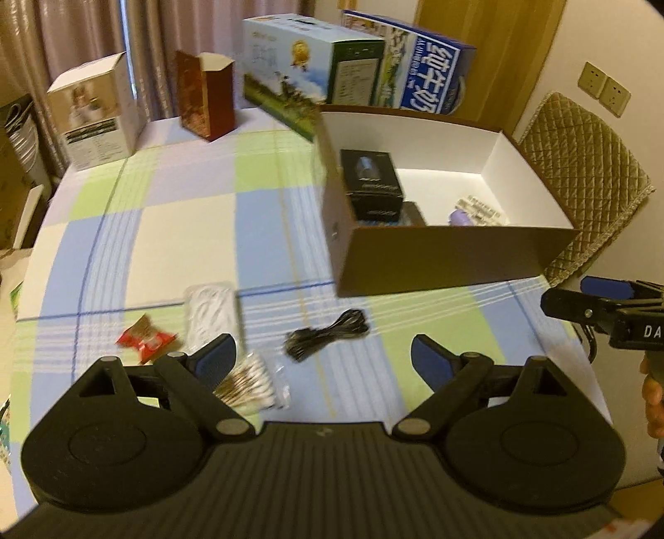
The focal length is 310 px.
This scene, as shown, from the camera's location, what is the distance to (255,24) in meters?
0.46

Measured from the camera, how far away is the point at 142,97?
106.4cm

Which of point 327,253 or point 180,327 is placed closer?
point 180,327

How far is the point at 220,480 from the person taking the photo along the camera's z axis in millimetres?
43

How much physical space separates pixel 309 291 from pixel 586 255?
76.0 cm

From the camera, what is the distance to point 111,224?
0.38 metres

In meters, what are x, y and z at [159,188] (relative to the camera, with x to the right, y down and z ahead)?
(-0.261, -0.119, 0.433)

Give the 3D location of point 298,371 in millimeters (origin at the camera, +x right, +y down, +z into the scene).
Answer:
(-26, 110, 302)

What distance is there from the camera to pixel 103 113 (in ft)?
1.25

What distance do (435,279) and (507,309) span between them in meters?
0.13

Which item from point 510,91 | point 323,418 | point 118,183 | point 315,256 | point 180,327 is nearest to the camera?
point 323,418

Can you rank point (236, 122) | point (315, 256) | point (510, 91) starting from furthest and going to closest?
point (510, 91) → point (236, 122) → point (315, 256)

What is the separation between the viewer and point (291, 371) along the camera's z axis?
0.30 m

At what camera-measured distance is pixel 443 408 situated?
67 millimetres

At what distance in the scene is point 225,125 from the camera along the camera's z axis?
51.7 centimetres

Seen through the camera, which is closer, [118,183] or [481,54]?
[118,183]

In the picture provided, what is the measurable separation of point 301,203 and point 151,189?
0.803 ft

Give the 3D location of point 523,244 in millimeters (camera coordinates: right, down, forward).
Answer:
(243, -23, 323)

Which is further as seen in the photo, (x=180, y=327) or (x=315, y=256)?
(x=315, y=256)

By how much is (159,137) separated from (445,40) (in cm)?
57.2

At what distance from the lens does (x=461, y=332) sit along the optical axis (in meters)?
0.35

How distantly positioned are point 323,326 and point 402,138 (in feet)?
1.06

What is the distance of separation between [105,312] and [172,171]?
0.868 feet
